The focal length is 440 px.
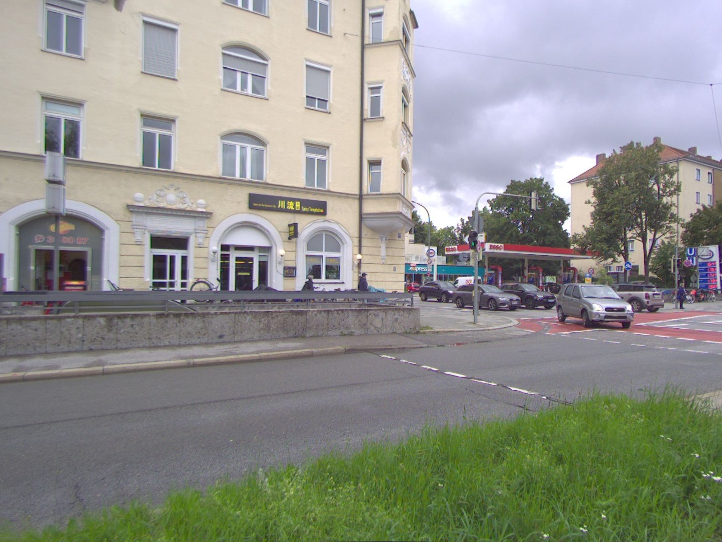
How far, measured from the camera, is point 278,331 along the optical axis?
11.1 meters

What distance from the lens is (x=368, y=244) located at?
21677 mm

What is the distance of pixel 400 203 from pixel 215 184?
8.56 meters

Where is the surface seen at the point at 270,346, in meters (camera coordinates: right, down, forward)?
(-1.92, 1.55, 9.67)

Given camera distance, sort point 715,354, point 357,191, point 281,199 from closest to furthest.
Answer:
point 715,354, point 281,199, point 357,191

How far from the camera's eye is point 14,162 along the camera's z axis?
1553 cm

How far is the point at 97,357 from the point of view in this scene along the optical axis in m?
8.40

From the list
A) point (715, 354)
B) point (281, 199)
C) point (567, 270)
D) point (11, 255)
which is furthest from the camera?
point (567, 270)

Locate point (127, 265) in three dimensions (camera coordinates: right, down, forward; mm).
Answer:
(-8615, -202, 17008)

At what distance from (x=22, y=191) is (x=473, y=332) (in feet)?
50.7

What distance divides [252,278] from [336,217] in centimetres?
468

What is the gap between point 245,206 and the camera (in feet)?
62.3

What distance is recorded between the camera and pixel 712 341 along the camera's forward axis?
10.9 metres

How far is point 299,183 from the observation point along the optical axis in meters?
20.1

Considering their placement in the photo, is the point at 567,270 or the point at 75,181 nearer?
the point at 75,181

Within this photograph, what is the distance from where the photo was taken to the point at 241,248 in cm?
1947

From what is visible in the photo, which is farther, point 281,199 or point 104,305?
point 281,199

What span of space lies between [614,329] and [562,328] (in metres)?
1.62

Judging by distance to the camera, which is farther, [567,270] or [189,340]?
[567,270]

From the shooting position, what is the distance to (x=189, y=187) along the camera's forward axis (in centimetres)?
1801

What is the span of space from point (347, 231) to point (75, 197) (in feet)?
34.8

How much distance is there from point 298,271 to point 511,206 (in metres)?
63.7

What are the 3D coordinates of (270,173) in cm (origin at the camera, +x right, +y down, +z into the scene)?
(-388, -403, 1948)
